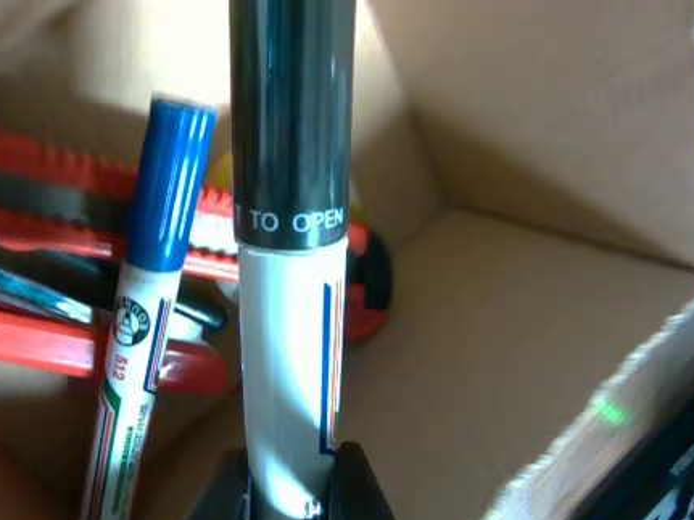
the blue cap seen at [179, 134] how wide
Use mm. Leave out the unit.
14
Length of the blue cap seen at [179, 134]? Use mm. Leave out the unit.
38
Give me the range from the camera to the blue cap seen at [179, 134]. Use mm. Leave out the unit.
111
